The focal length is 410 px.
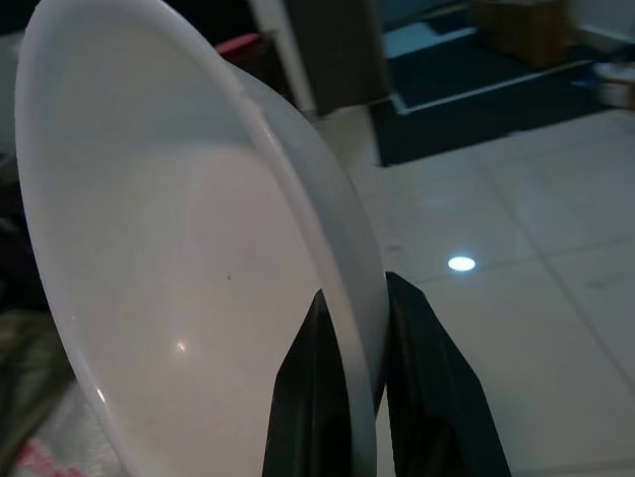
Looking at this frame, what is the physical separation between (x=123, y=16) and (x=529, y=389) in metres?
1.01

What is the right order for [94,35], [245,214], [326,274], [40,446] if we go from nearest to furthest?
[326,274], [94,35], [245,214], [40,446]

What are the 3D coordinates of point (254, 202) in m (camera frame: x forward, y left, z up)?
(0.127, 0.019, 0.011)

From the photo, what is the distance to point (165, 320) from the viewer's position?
16.5 cm

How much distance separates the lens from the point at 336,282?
0.199 feet

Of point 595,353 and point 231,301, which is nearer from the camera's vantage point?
point 231,301

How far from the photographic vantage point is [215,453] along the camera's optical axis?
0.14 m

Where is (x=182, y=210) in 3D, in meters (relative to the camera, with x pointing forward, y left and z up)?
(0.150, 0.049, 0.010)

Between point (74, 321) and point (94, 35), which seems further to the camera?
point (74, 321)

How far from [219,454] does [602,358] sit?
982 mm

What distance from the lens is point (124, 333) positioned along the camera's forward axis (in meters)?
0.17

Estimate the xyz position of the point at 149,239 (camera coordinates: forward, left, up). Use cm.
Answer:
(15.8, 6.4, 0.0)

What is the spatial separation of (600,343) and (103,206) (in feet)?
3.41

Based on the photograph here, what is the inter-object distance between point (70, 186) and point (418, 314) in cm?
13.2

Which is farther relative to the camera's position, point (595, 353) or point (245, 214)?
point (595, 353)

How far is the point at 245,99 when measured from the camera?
6.1 centimetres

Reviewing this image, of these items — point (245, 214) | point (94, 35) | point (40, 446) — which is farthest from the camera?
point (40, 446)

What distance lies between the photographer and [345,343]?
6.2 cm

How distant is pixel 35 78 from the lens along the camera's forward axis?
114 mm

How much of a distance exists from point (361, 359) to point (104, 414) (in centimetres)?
13.9

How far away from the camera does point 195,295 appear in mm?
158

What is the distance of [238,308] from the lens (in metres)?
0.15

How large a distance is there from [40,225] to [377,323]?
5.56 inches
